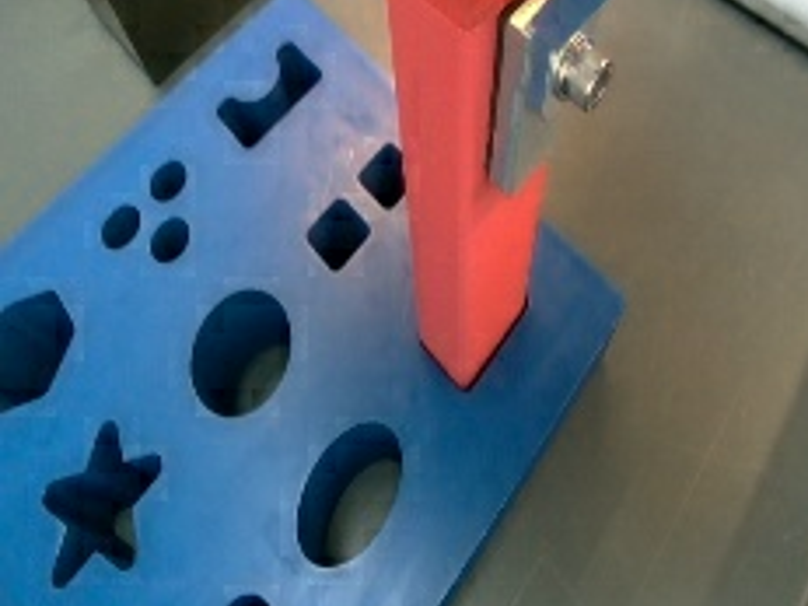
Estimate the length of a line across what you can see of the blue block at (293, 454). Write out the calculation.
Physical span ~ 22.8 cm
Opposite edges: (40, 217), (446, 598)
Span in the image = sqrt((446 - 40)**2 + (598 - 217)**2) = 557 px
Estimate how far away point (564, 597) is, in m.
0.232
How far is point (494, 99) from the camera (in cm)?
13.2
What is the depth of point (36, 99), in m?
0.357
